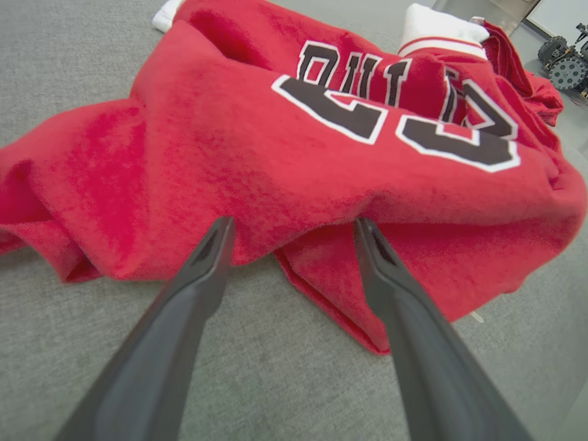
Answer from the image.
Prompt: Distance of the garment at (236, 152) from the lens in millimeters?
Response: 103 millimetres

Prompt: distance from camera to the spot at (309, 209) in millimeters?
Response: 96 millimetres

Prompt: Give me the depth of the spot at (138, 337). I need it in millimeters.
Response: 62 millimetres

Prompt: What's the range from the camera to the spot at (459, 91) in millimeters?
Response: 149 millimetres

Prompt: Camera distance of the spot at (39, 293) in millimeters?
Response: 102 millimetres

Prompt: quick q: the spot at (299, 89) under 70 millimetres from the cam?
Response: no

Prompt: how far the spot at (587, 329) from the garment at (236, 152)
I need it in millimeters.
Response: 288 millimetres

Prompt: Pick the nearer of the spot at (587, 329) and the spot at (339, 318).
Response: the spot at (339, 318)

